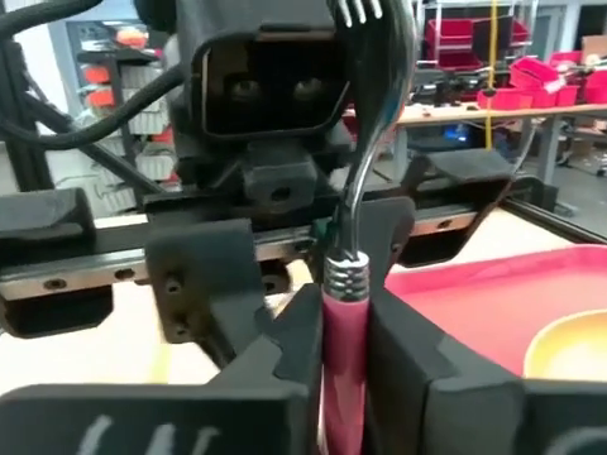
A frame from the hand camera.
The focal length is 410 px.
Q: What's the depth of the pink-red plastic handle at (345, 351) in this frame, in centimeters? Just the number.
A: 8.6
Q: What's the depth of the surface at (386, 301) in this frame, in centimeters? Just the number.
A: 9.1
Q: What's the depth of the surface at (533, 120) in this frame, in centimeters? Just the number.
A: 309.8
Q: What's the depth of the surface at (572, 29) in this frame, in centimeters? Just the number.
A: 404.4
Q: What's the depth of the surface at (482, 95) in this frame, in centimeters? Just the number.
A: 263.7
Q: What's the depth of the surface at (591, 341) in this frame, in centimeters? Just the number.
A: 33.8
